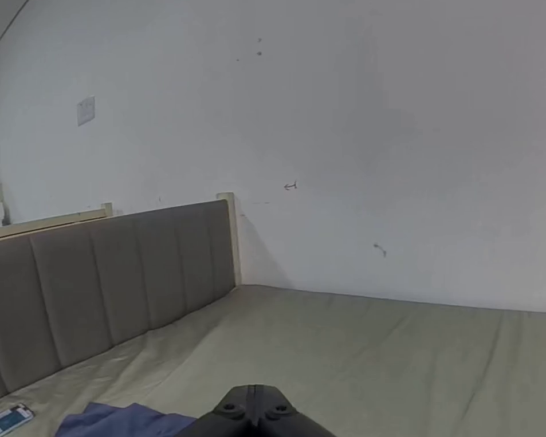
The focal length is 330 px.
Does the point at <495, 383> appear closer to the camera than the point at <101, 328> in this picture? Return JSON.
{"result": true}
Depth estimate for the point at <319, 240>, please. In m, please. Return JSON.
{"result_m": 1.195}
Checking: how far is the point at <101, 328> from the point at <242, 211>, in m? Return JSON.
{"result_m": 0.745}
